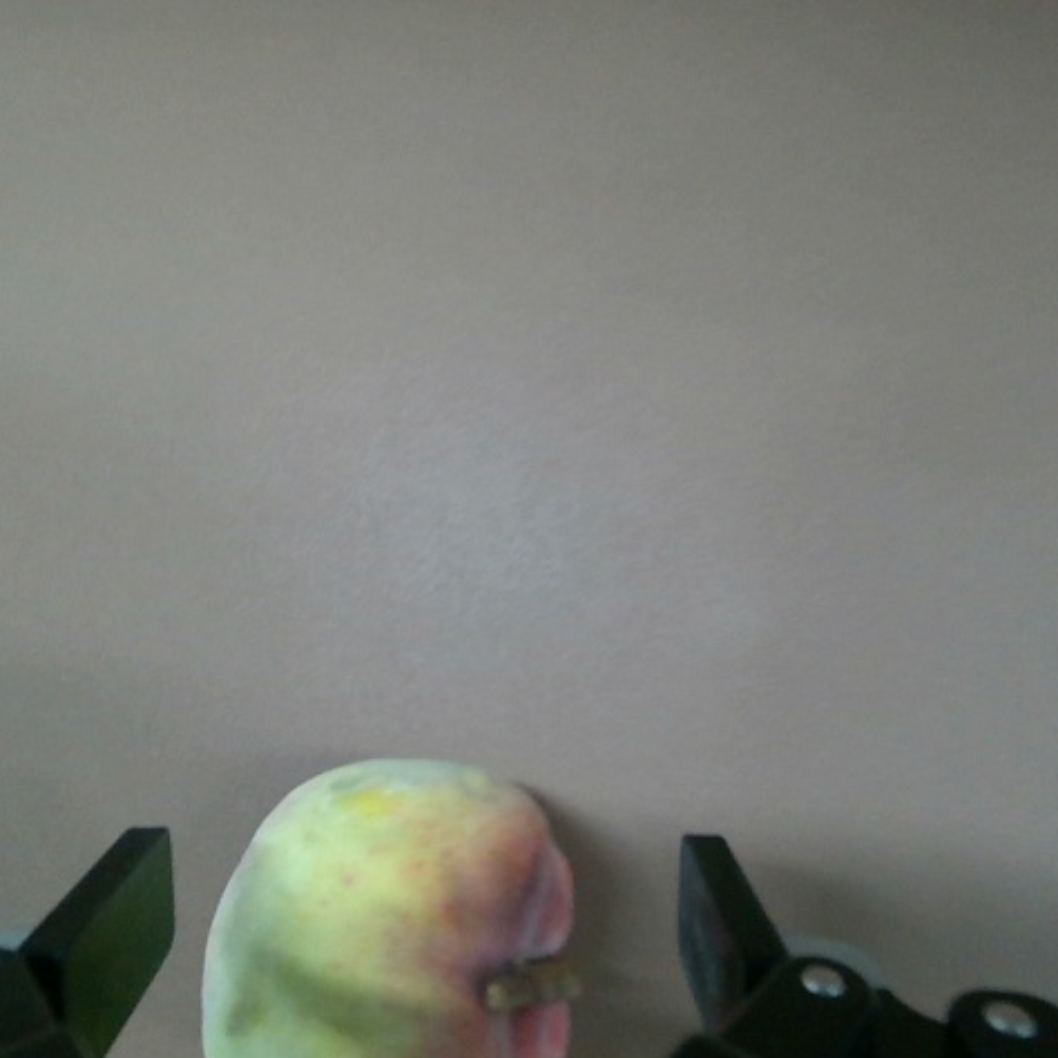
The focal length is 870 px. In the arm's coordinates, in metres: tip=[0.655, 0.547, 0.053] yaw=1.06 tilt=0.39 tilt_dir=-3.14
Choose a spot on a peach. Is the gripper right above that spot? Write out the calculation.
Peach: pixel (398, 880)
Where the gripper would land: (433, 853)
Gap right in the picture ≈ -0.003 m
Gap up in the picture ≈ -0.003 m
Picture right, in the arm's axes = (cos(yaw), sin(yaw)) = (cos(1.06), sin(1.06)) = (0.489, 0.872)
Picture up, in the arm's axes = (-sin(yaw), cos(yaw)) = (-0.872, 0.489)
Move = gap right * picture right + gap up * picture up = -0.003 * (0.489, 0.872) + (-0.003) * (-0.872, 0.489) = (0.001, -0.004) m
Target = tip + move = (0.655, 0.547) + (0.001, -0.004) = (0.656, 0.543) m
Length of the move = sqrt(0.001^2 + (-0.004)^2) = 0.004 m
Lined up (within 0.02 m)? 0.004 < 0.02, so yes
